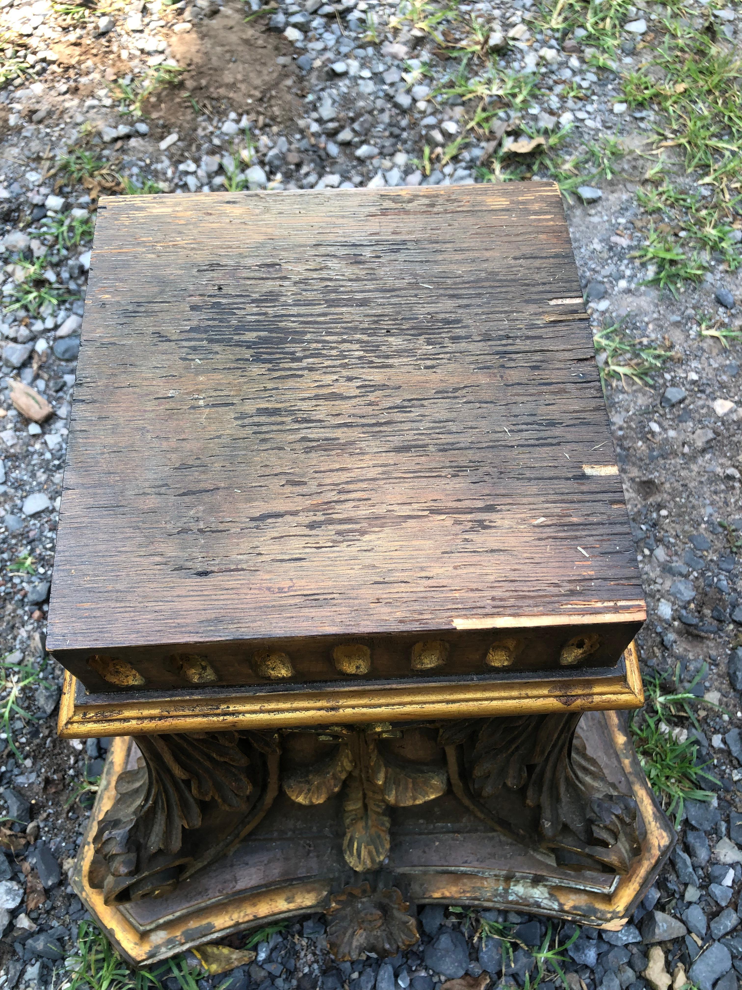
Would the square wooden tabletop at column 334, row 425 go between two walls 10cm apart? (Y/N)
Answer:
N
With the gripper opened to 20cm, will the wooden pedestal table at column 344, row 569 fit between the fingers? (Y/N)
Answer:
N
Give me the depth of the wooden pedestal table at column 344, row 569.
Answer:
68.9cm
